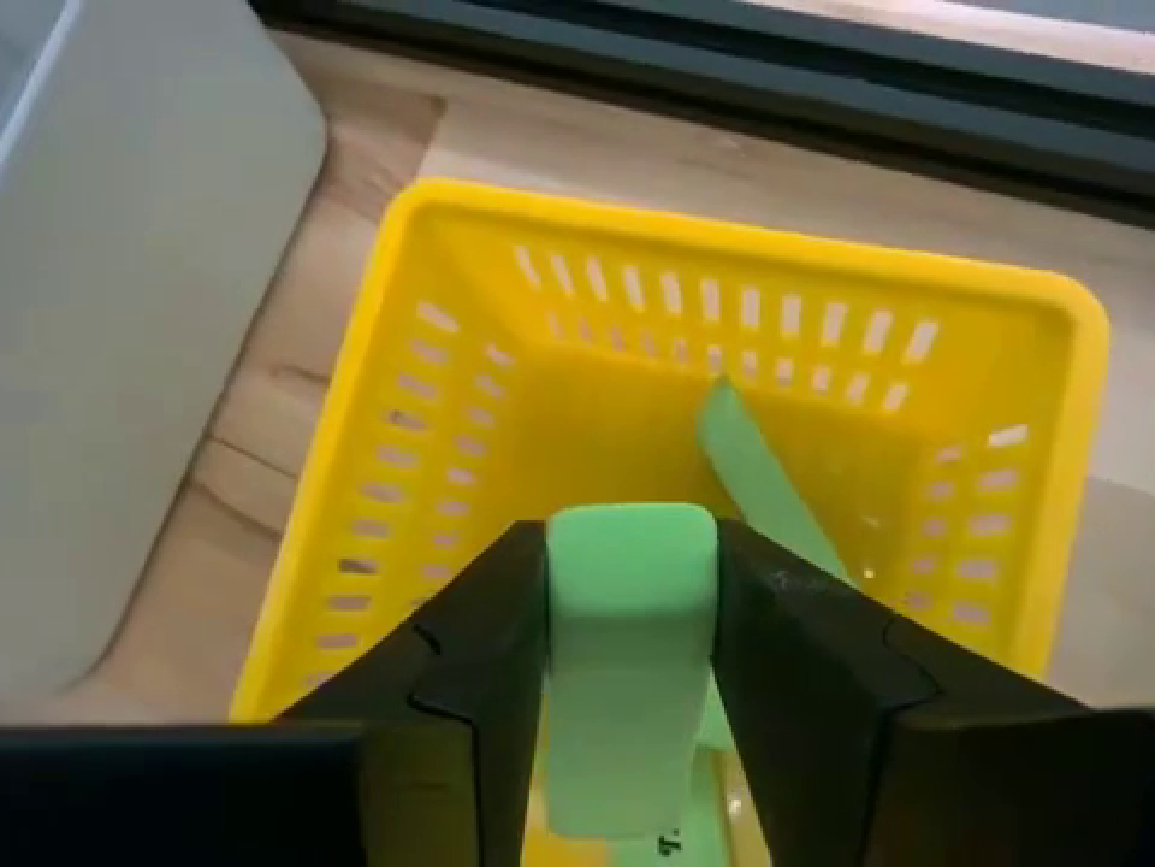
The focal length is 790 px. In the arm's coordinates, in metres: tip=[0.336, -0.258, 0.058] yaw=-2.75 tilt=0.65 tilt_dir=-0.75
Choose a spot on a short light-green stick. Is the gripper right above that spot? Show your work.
Short light-green stick: pixel (629, 605)
Where the gripper would land: (640, 560)
Error right in the picture ~ 0.002 m
Error up in the picture ~ -0.006 m
Picture right, in the arm's axes = (cos(yaw), sin(yaw)) = (cos(-2.75), sin(-2.75)) = (-0.924, -0.382)
Picture up, in the arm's axes = (-sin(yaw), cos(yaw)) = (0.382, -0.924)
Move = error right * picture right + error up * picture up = 0.002 * (-0.924, -0.382) + (-0.006) * (0.382, -0.924) = (-0.004, 0.005) m
Goal = tip + move = (0.336, -0.258) + (-0.004, 0.005) = (0.332, -0.253) m
Length of the move = sqrt((-0.004)**2 + 0.005**2) = 0.006 m
Lined up (within 0.02 m)? 0.006 < 0.02, so yes
